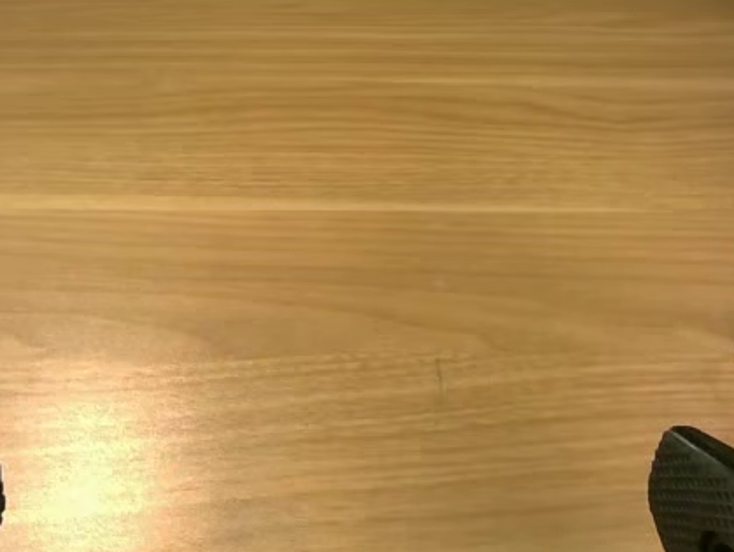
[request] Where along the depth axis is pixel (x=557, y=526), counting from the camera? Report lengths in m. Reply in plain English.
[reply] It's 0.222 metres away.
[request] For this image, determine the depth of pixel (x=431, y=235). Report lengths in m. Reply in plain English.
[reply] 0.304 metres, roughly.
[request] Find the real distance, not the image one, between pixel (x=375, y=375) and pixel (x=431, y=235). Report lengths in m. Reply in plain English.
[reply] That's roughly 0.079 metres.
